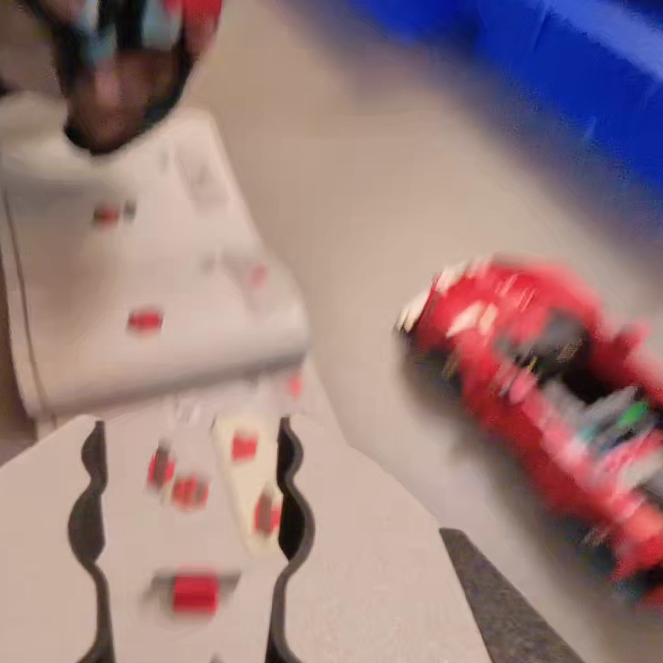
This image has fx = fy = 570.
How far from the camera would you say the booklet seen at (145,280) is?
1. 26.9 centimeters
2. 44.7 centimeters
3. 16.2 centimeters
1
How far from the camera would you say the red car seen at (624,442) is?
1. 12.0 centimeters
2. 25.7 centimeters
2
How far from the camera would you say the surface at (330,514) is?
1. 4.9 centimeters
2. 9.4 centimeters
2
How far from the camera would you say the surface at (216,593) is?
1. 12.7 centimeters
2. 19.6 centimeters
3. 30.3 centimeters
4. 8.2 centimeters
2
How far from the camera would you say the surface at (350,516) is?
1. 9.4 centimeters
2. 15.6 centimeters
1
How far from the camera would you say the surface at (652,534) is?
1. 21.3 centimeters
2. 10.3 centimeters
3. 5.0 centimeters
1
